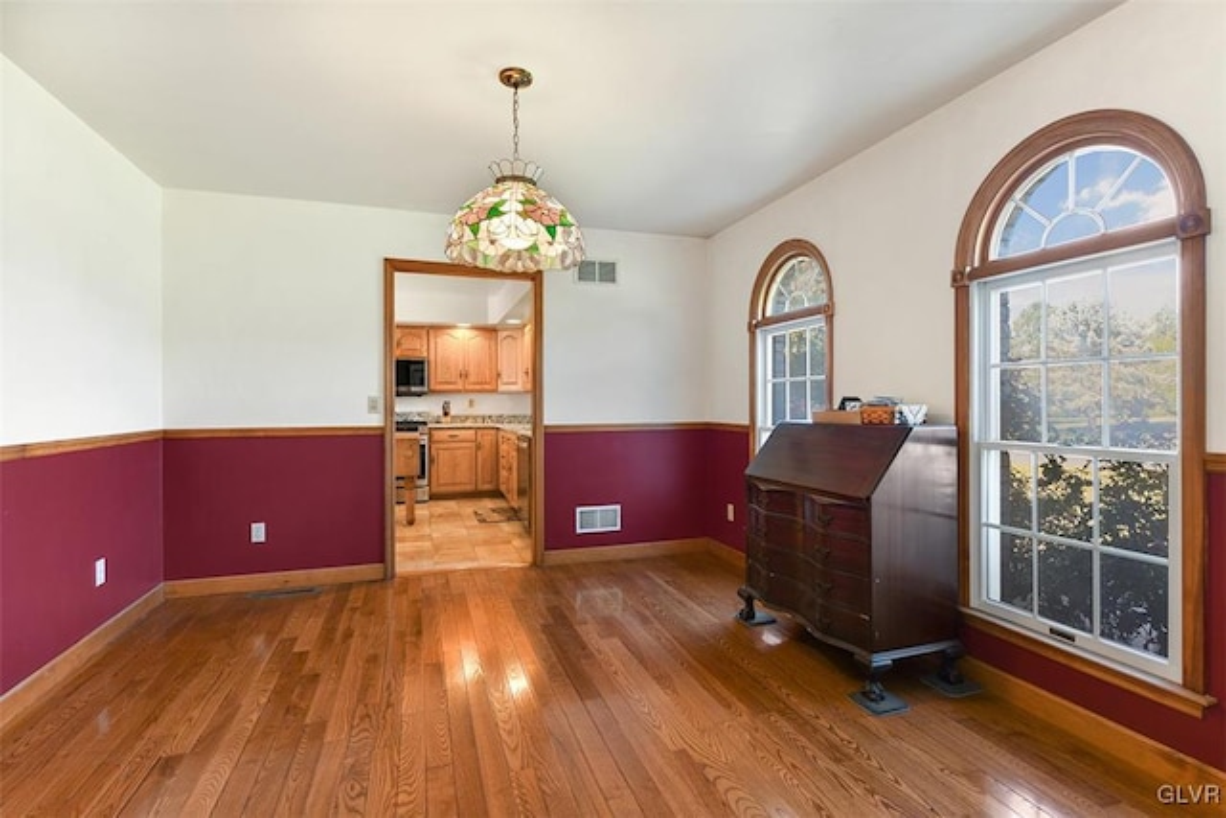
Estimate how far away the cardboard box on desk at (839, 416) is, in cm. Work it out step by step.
Edge pixels: (811, 416), (860, 416)
Real size ≈ 24.0 cm
Size in the image = 860 − 811 = 49 px
Focal length ≈ 580 px
Distance = focal length × real size ÷ size in the image = 580 × 24.0 ÷ 49 = 284.1 cm
